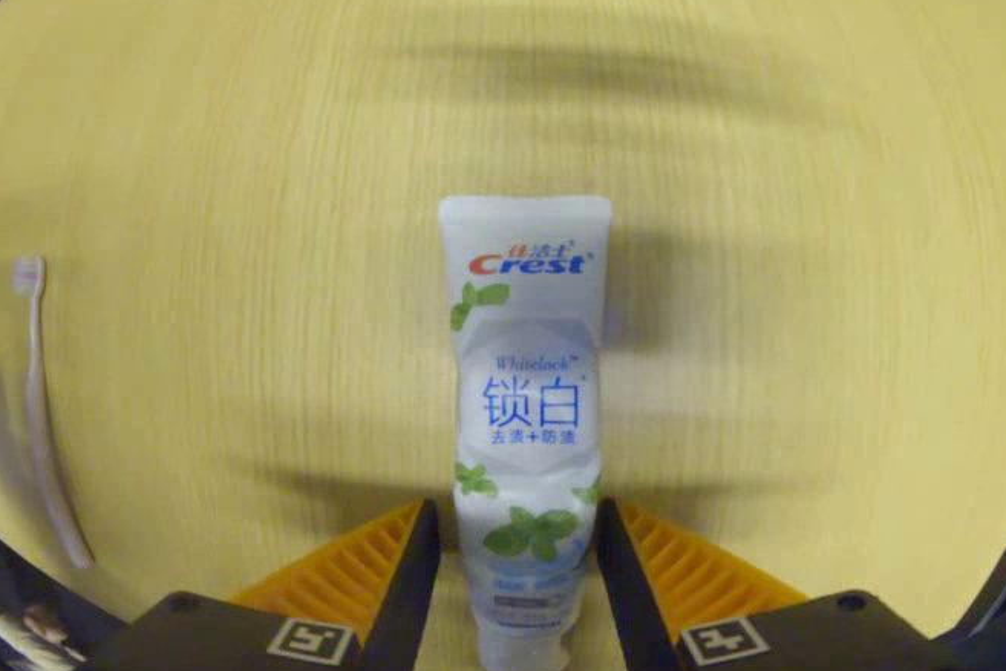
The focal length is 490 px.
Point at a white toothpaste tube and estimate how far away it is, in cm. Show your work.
Location: (527, 394)
Opposite edges: (457, 438), (598, 440)
Size in pixels = sqrt((598 - 457)^2 + (440 - 438)^2) = 141 px
Real size ≈ 3.4 cm
Depth = focal length * real size / size in pixels = 490 * 3.4 / 141 = 11.8 cm
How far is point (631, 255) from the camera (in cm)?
13.8
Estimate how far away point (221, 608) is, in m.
0.064
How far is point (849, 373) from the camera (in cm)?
13.1
